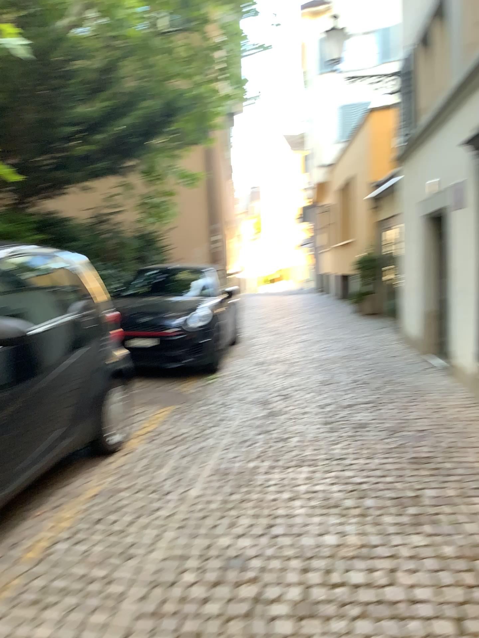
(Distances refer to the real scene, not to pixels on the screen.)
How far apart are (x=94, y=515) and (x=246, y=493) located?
87 cm

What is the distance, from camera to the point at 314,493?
10.1 ft

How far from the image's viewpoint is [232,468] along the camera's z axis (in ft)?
11.7

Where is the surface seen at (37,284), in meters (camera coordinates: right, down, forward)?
(-1.37, -0.19, 3.62)

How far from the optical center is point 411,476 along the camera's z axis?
323 cm

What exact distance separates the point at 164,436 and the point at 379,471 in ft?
5.85

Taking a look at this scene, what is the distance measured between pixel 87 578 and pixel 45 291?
1949mm

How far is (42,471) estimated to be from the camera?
3.34 metres

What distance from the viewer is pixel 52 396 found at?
3.12 meters

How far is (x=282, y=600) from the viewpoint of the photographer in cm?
212

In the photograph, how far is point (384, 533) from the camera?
101 inches

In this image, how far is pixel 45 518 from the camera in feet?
9.63

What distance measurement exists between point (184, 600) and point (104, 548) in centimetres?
62

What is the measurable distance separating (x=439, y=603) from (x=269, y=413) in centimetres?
281

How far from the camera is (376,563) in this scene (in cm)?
232

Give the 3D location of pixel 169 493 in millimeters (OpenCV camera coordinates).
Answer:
(-418, 1103, 3227)

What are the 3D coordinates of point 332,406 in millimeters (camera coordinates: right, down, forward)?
(864, 873, 4918)
